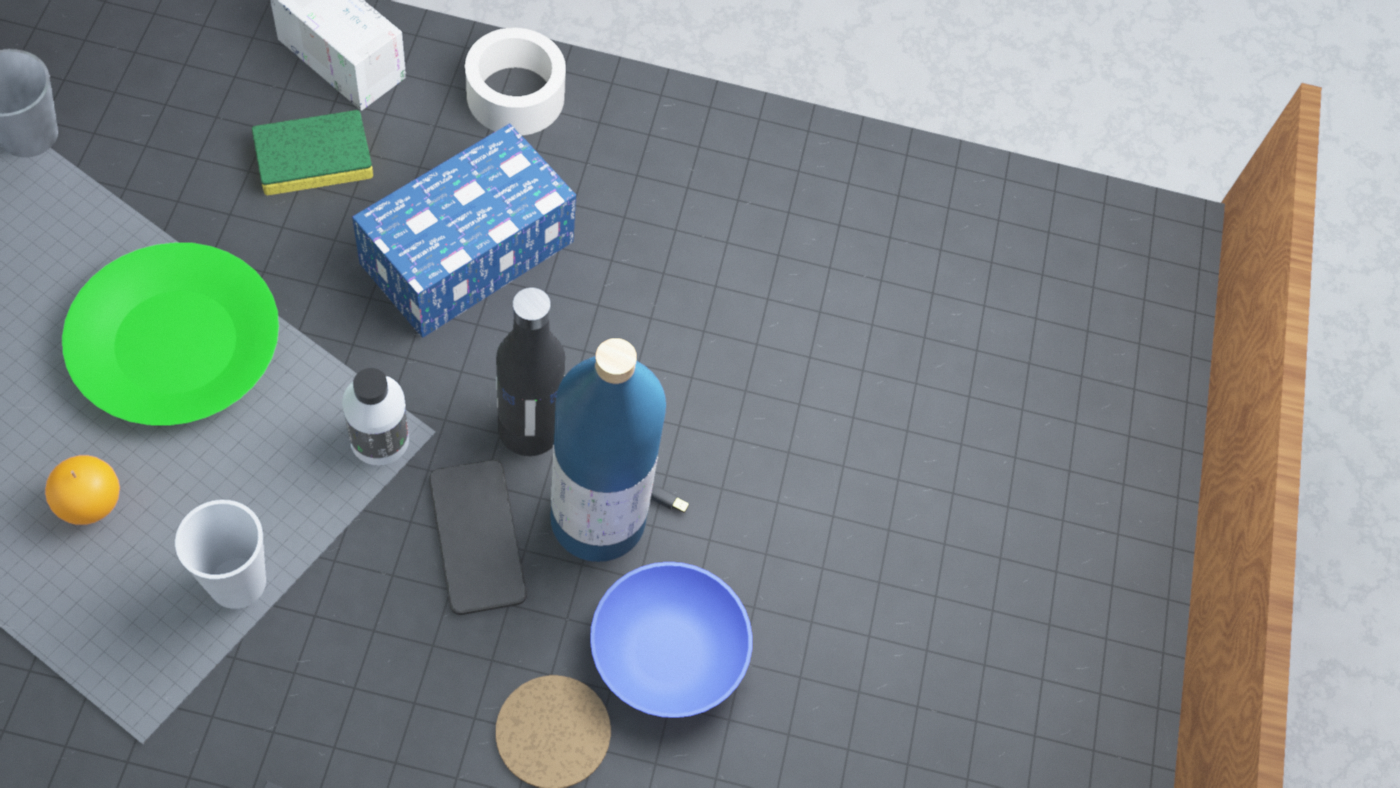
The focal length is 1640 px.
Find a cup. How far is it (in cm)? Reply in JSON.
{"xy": [19, 93], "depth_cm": 162.9}
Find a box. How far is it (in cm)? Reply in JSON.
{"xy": [465, 229], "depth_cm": 154.6}
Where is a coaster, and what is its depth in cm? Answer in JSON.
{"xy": [553, 732], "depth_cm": 141.7}
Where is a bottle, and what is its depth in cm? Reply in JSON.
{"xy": [529, 377], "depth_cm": 140.8}
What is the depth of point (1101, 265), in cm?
170.1
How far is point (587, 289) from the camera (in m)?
1.63
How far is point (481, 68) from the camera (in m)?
1.71
